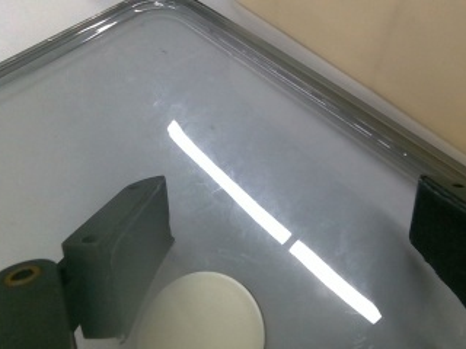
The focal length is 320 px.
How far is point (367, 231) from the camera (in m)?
0.11
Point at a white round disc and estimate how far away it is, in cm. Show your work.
Location: (204, 316)
Endpoints: (150, 310), (258, 310)
Size in the image = 258 − 150 = 108 px
Physical size ≈ 3.2 cm
Depth = focal length × physical size ÷ size in the image = 320 × 3.2 ÷ 108 = 9.5 cm
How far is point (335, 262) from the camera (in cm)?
10.3
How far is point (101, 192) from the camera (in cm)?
11.5
